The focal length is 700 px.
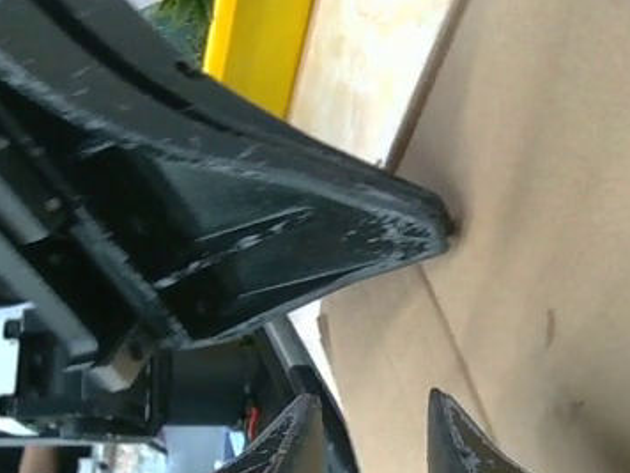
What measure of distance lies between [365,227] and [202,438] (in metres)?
0.517

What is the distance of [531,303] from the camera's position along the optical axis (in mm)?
144

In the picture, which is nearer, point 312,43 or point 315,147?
point 315,147

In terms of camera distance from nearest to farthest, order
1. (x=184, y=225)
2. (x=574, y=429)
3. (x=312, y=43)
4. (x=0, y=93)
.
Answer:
(x=574, y=429) → (x=0, y=93) → (x=184, y=225) → (x=312, y=43)

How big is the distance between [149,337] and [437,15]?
0.192 m

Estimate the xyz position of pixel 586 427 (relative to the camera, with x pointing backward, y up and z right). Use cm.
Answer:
(-12.4, -3.6, 5.1)

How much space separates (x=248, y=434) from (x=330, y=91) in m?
0.232

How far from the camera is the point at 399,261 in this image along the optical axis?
0.609 feet

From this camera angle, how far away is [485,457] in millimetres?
100

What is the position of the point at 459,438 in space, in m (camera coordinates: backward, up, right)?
(-0.110, -0.033, 0.024)

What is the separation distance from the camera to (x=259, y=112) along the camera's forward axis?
192 millimetres

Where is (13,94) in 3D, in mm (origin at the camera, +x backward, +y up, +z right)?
(-172, 32, -69)

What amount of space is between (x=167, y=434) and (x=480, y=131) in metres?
0.708

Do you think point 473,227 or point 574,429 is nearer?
point 574,429

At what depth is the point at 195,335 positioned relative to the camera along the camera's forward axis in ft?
0.661

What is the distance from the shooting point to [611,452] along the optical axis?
117mm

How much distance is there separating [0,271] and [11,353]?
0.257m

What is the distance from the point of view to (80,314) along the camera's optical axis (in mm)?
192

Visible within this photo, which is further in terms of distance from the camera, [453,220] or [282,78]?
[282,78]

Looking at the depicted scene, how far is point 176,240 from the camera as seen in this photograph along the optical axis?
199 millimetres

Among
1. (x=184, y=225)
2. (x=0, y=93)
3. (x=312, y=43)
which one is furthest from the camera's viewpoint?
(x=312, y=43)

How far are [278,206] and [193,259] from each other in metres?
0.029

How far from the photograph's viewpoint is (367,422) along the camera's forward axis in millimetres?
202
